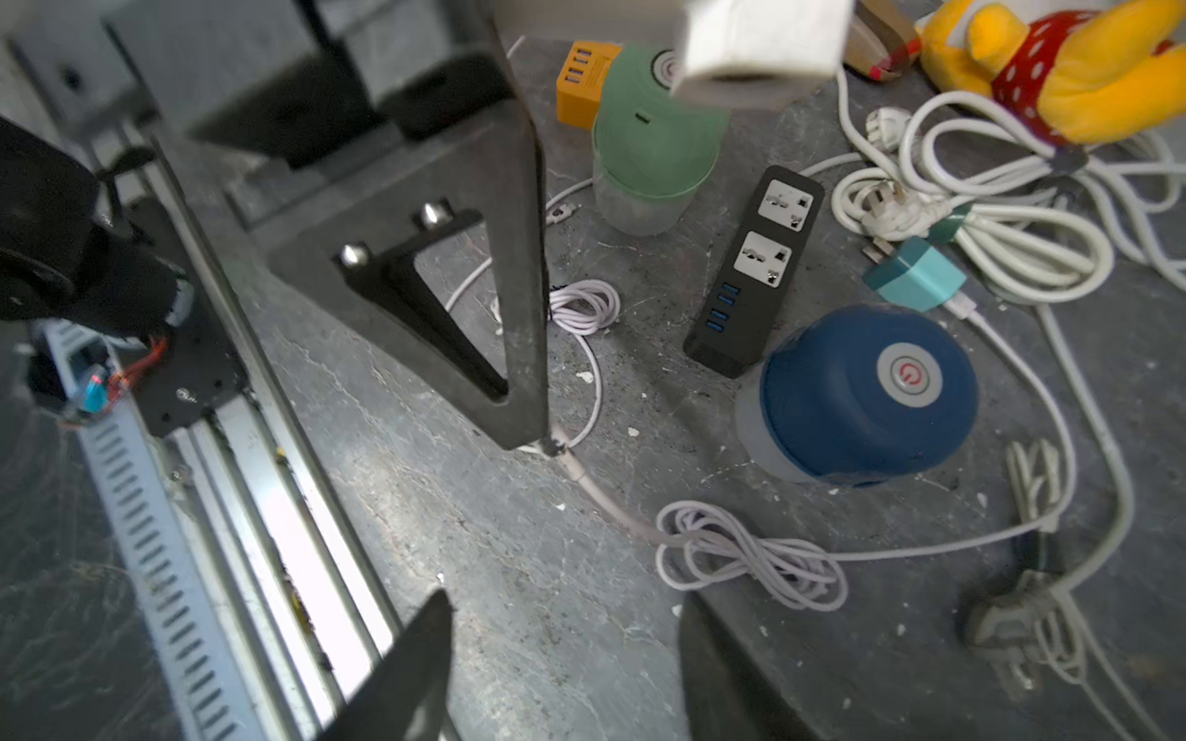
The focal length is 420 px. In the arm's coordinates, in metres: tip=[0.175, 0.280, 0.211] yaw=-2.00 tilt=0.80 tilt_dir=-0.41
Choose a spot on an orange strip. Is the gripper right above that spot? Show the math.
Orange strip: at (584, 79)
Going straight down, the gripper lands at: (577, 556)
Gap right in the image ≈ 0.003 m
Gap up in the image ≈ 0.342 m
Image right, in the arm's axes = (cos(yaw), sin(yaw)) = (cos(-2.00), sin(-2.00)) = (-0.416, -0.909)
Image up, in the arm's axes = (-sin(yaw), cos(yaw)) = (0.909, -0.416)
Move = gap right × image right + gap up × image up = 0.003 × (-0.416, -0.909) + 0.342 × (0.909, -0.416) = (0.310, -0.145) m
New position = tip + move = (0.175, 0.280) + (0.310, -0.145) = (0.485, 0.135) m
Length of the move = √(0.310² + (-0.145)²) = 0.342 m
Lined up (within 0.02 m)? 0.342 ≥ 0.02, so no
